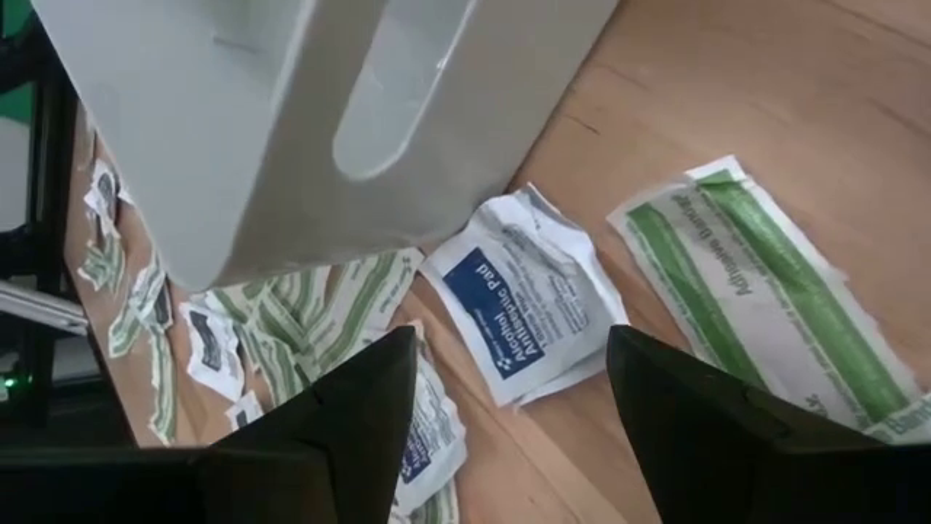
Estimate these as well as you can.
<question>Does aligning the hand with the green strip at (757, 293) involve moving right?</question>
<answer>yes</answer>
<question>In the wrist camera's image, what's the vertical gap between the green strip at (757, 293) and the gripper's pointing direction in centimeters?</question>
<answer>1.3 centimetres up</answer>
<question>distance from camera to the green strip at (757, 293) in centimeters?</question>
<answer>roughly 10.3 centimetres</answer>
